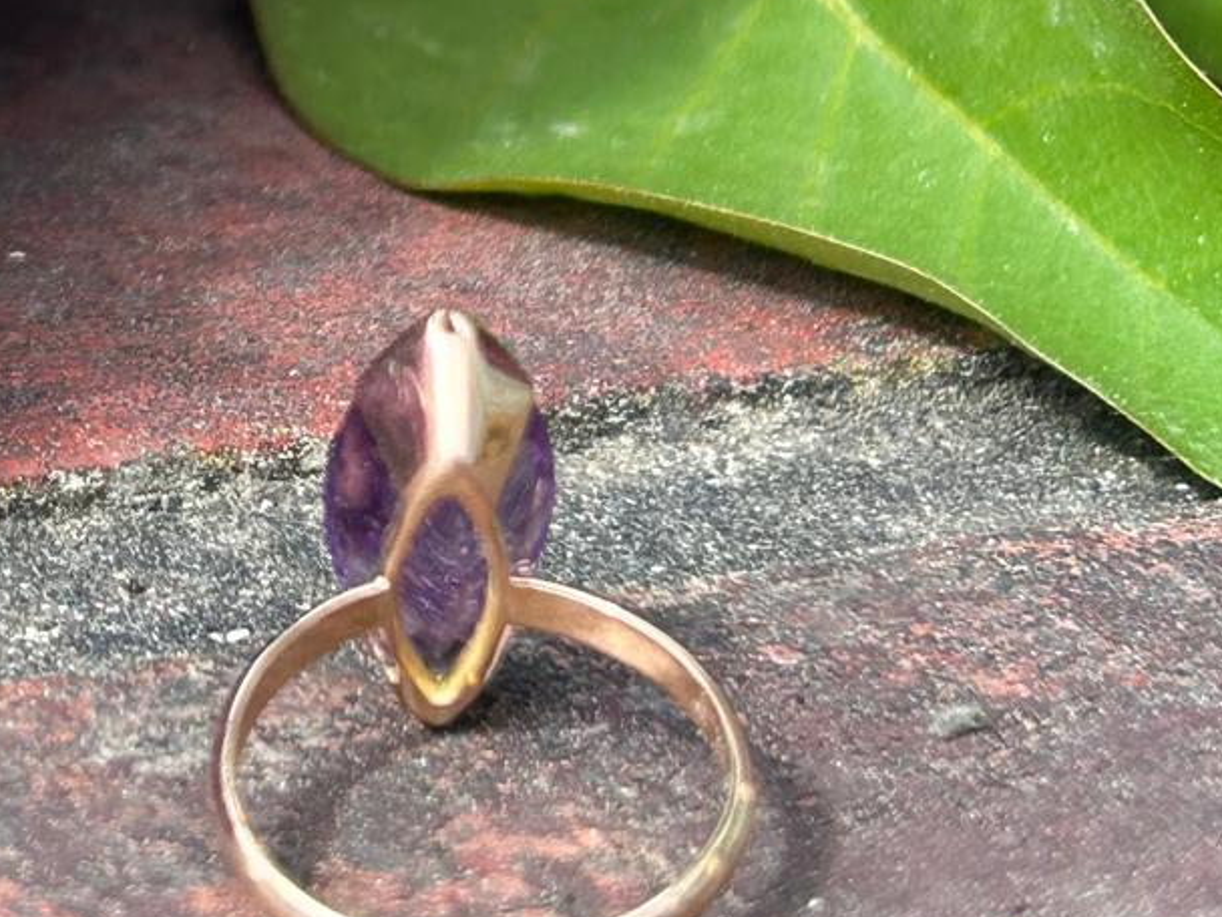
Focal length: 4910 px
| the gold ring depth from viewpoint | 19.0 cm |
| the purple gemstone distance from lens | 18.7 cm |
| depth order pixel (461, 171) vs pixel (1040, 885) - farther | pixel (461, 171) |
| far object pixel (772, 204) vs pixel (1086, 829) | pixel (772, 204) |
